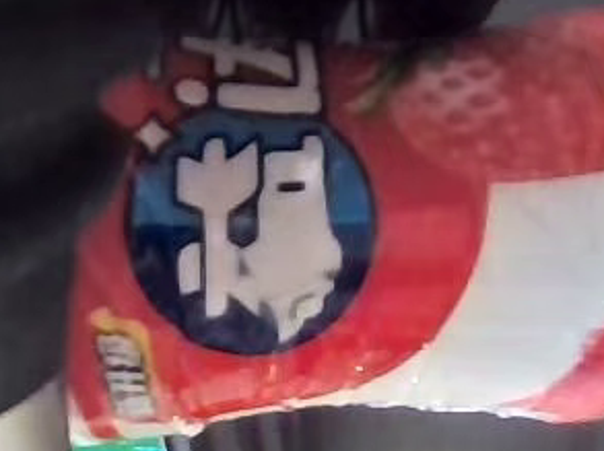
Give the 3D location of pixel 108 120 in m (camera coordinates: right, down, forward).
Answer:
(-0.021, -0.011, 0.065)

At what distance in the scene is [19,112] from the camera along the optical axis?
4.7 centimetres

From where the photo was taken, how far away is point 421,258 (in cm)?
8.0

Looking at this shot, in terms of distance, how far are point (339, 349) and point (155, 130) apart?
0.04 metres

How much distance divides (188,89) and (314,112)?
16 mm

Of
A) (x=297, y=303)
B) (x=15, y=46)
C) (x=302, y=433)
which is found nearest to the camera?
(x=15, y=46)

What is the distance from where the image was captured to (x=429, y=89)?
0.276 ft

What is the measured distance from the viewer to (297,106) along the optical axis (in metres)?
0.08

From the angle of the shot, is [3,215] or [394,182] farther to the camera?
[394,182]

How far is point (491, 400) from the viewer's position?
9.0 centimetres

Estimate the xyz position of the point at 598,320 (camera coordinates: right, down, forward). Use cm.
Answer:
(3.5, 1.2, 8.4)

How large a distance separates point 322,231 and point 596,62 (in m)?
0.04

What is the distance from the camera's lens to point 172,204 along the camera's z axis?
7.3 cm

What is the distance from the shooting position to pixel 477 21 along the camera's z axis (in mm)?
98

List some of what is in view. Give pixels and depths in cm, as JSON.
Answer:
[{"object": "red tub", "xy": [417, 217], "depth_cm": 8.0}]

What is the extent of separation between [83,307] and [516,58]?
2.45 inches

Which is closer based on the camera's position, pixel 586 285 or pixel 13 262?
pixel 13 262

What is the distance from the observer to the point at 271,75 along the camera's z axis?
0.08 metres
